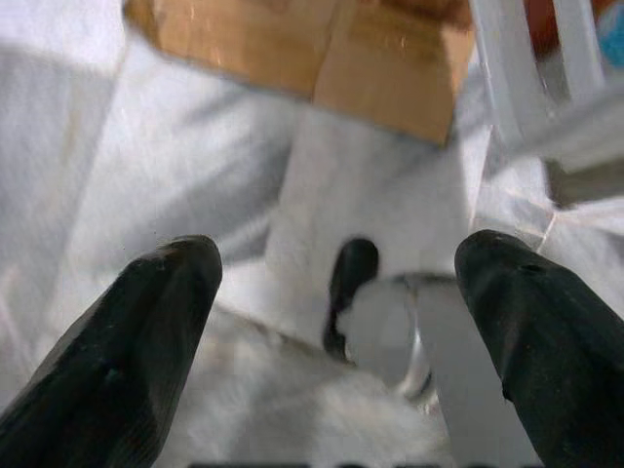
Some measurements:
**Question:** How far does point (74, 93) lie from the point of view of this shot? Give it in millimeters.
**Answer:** About 623 mm.

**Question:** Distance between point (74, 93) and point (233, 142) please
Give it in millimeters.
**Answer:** About 266 mm.

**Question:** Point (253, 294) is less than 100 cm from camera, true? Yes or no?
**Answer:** Yes.

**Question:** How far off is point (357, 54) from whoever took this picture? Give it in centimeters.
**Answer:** About 62.1 cm.

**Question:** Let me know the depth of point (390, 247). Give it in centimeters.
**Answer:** About 63.0 cm.

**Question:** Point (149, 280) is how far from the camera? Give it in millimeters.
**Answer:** About 70 mm.

